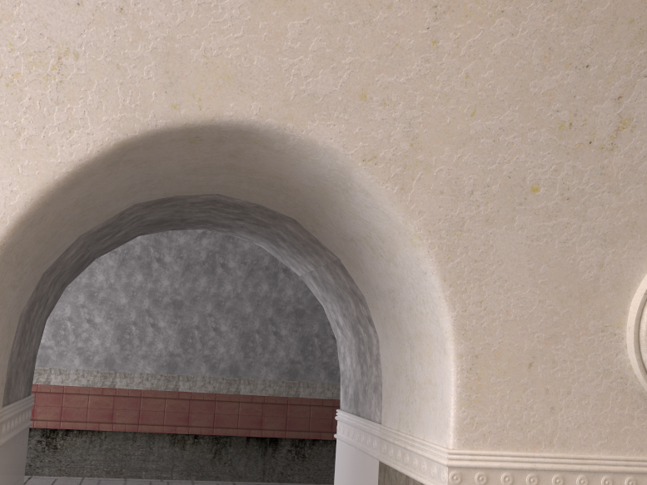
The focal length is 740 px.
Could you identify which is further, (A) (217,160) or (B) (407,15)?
(A) (217,160)

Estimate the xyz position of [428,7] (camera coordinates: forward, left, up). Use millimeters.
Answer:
(3477, -485, 1091)

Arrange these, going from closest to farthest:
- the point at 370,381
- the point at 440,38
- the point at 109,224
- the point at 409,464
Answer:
1. the point at 440,38
2. the point at 409,464
3. the point at 109,224
4. the point at 370,381

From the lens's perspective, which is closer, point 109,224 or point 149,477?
point 109,224

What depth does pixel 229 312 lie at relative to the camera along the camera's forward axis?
39.3ft

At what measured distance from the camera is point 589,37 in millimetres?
3673

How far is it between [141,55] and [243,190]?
1823mm

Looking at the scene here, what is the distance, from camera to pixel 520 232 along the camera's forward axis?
4.20 m

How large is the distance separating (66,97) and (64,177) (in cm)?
40

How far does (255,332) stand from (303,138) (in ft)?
28.3

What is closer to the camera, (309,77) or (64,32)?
(64,32)

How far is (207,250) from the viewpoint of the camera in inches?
450

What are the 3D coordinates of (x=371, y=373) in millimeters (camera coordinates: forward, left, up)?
(5811, -380, -1031)

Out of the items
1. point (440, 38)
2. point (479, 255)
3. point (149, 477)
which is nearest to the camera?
point (440, 38)

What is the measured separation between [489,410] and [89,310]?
8.57 m

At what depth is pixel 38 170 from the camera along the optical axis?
11.9 ft

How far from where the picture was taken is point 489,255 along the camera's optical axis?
4209 millimetres

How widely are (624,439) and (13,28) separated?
406cm

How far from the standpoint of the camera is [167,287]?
1164 centimetres

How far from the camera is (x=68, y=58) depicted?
341cm

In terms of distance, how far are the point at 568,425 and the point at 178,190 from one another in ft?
9.78

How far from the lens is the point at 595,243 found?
4.31m

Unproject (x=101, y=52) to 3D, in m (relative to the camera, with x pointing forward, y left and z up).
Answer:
(3.41, 1.03, 0.88)
